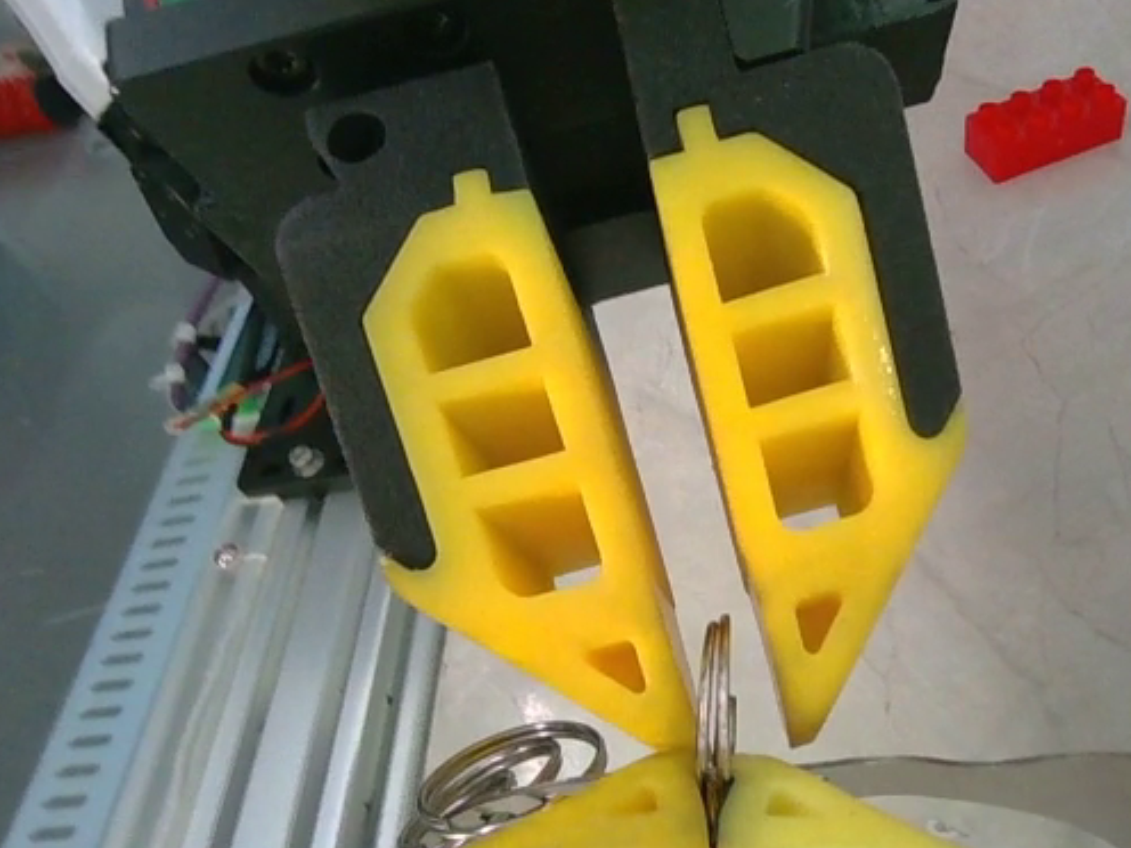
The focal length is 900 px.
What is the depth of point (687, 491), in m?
0.341
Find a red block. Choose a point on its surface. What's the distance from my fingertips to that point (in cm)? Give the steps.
Where the fingertips would meet: pixel (713, 808), depth ≈ 9.3 cm
Red block: pixel (1031, 131), depth ≈ 39.8 cm
Ahead = object depth - fingertip depth = 39.8 - 9.3 = 30.5 cm
Right of the fingertips ≈ 14.7 cm
Down from the fingertips ≈ -18.7 cm
Total distance = √(ahead² + right² + down²) = √(30.5² + 14.7² + (-18.7)²) = 38.7 cm
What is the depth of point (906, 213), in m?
0.091
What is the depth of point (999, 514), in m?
0.309
